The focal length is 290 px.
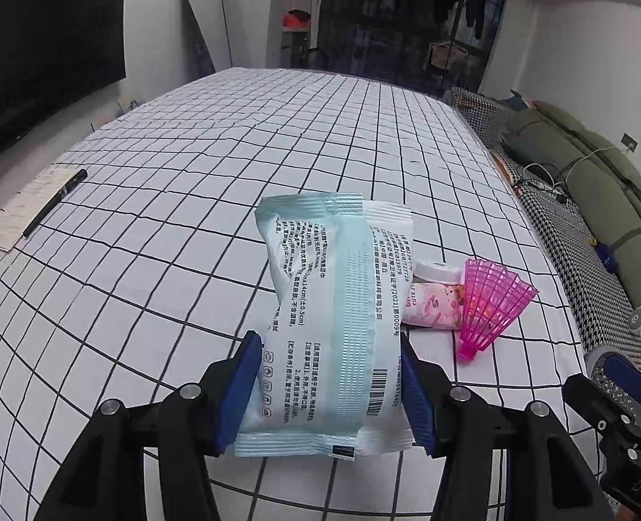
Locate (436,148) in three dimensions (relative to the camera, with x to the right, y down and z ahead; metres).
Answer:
(0.211, -0.206, 0.463)

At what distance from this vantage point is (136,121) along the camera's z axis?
1.493 ft

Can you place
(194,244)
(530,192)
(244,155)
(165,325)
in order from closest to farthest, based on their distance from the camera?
(165,325), (194,244), (244,155), (530,192)

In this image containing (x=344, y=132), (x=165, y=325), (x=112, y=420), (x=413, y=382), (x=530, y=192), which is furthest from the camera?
(x=530, y=192)

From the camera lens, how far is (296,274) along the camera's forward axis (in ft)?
0.33

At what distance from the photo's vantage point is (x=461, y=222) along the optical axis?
306 millimetres

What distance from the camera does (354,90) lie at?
700 millimetres

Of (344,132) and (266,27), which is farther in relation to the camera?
(266,27)

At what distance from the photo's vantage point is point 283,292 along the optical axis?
0.10 metres

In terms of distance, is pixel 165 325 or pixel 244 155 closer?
pixel 165 325

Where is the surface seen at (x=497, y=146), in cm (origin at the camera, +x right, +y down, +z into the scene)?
(115.2, -74.9, 149.8)

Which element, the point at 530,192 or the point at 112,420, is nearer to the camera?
the point at 112,420

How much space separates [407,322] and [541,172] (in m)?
1.67

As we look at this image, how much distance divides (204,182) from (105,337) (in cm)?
20.5

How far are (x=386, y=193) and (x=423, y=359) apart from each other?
0.669 feet

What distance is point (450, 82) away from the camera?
9.375 ft

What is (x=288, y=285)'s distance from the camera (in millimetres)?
98

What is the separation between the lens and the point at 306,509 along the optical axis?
0.366 feet

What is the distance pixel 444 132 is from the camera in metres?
0.55

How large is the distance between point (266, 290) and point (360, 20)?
3816 millimetres

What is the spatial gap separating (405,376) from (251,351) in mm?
55

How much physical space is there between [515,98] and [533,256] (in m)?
3.26

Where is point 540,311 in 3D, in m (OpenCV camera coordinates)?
(0.224, 0.051, 0.224)
